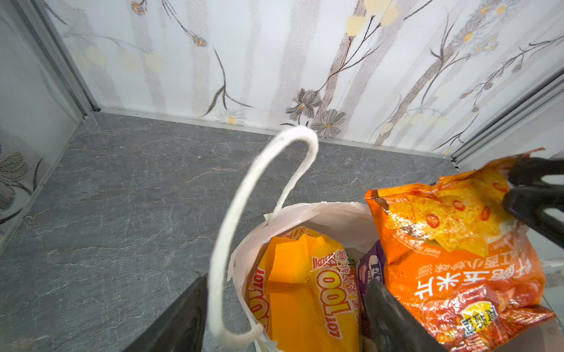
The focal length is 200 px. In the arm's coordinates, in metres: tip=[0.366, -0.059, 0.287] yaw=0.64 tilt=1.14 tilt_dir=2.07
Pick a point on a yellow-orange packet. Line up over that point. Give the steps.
Yellow-orange packet: at (304, 289)
Where the gripper would land: (250, 310)
Error right in the image ~ 0.053 m
Error up in the image ~ 0.017 m
Image right, in the arm's axes = (cos(yaw), sin(yaw)) = (cos(0.64), sin(0.64)) = (0.802, 0.597)
Image up, in the arm's axes = (-sin(yaw), cos(yaw)) = (-0.597, 0.802)
Move = error right * image right + error up * image up = 0.053 * (0.802, 0.597) + 0.017 * (-0.597, 0.802) = (0.032, 0.045) m
Target = tip + move = (0.366, -0.059) + (0.032, 0.045) = (0.398, -0.014) m
Length of the move = sqrt(0.032**2 + 0.045**2) = 0.055 m
Already lined up (within 0.02 m)? 0.055 >= 0.02, so no
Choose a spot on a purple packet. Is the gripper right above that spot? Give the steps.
Purple packet: at (370, 264)
Where the gripper would land: (250, 310)
Error right in the image ~ 0.090 m
Error up in the image ~ 0.028 m
Image right, in the arm's axes = (cos(yaw), sin(yaw)) = (cos(0.64), sin(0.64)) = (0.802, 0.597)
Image up, in the arm's axes = (-sin(yaw), cos(yaw)) = (-0.597, 0.802)
Move = error right * image right + error up * image up = 0.090 * (0.802, 0.597) + 0.028 * (-0.597, 0.802) = (0.055, 0.076) m
Target = tip + move = (0.366, -0.059) + (0.055, 0.076) = (0.421, 0.017) m
Length of the move = sqrt(0.055**2 + 0.076**2) = 0.094 m
Lined up (within 0.02 m)? 0.094 >= 0.02, so no
